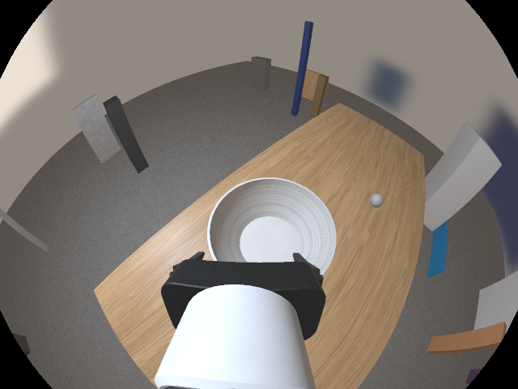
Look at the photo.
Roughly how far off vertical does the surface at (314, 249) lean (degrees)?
37
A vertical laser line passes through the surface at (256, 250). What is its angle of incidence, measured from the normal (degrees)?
0
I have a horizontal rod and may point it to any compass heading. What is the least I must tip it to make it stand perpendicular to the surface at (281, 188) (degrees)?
27
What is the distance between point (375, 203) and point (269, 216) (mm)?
300
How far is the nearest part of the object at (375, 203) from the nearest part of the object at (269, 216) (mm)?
198
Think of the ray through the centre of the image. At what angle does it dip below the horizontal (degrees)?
54
